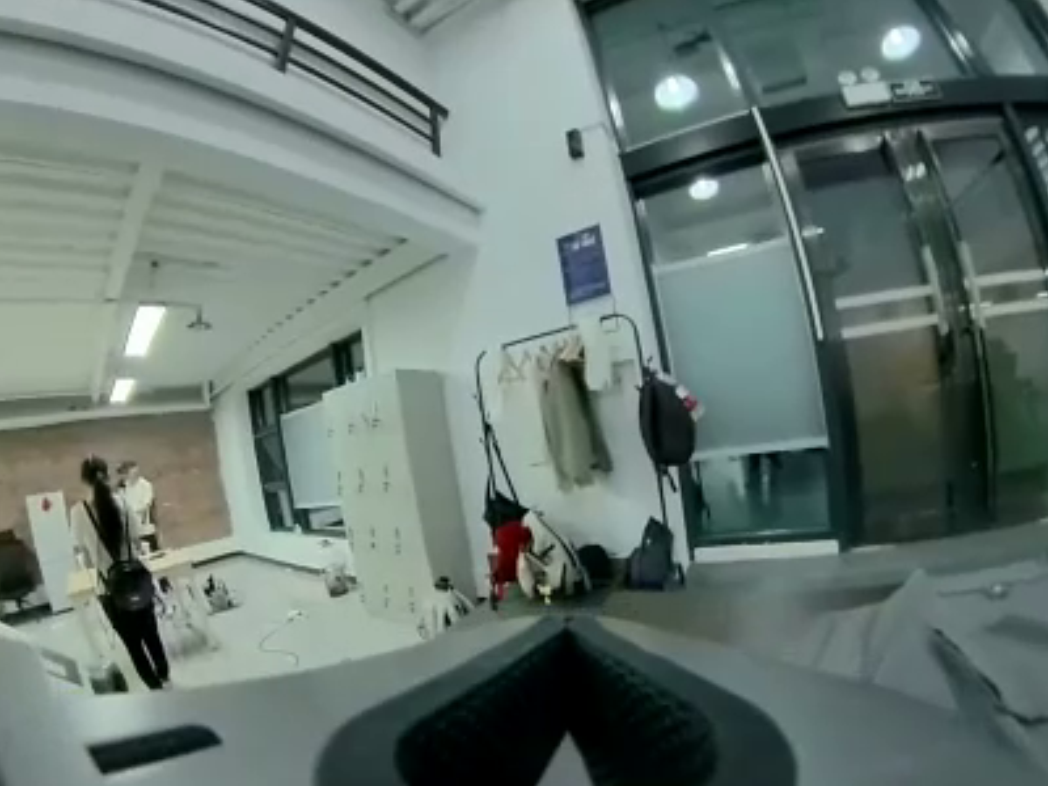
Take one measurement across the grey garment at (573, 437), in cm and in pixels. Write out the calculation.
True size ~ 61.2 cm
Edge pixels: (551, 363), (588, 484)
Size in pixels = sqrt((588 - 551)**2 + (484 - 363)**2) = 127 px
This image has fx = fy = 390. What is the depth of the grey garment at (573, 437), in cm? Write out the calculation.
Distance = focal length * true size / size in pixels = 390 * 61.2 / 127 = 187.9 cm
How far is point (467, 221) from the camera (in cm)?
250.8
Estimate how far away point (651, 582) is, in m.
1.864
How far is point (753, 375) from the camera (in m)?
2.220
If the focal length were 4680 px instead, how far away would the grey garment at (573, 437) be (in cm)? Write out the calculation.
Distance = focal length * true size / size in pixels = 4680 * 61.2 / 127 = 2255.2 cm
